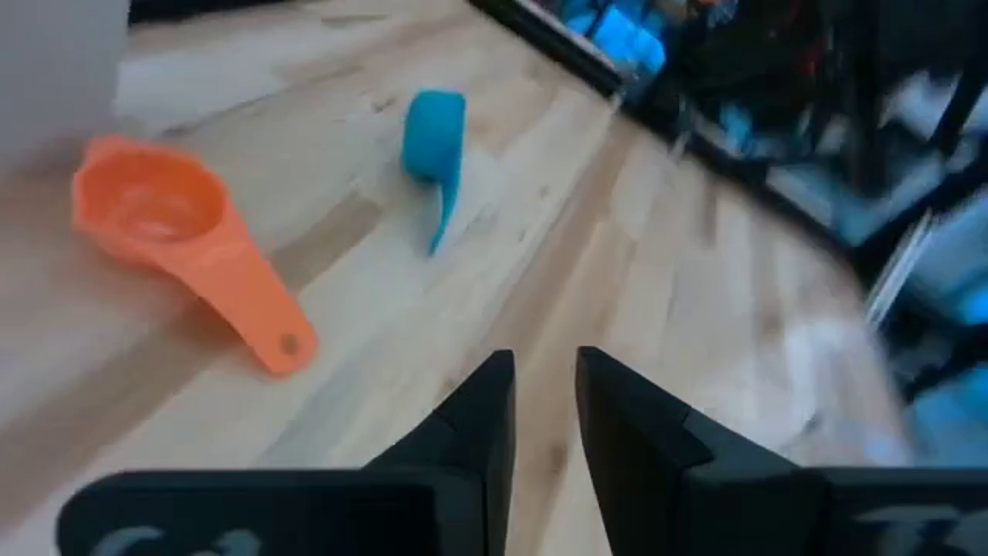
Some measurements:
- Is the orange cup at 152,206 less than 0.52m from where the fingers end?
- Yep.
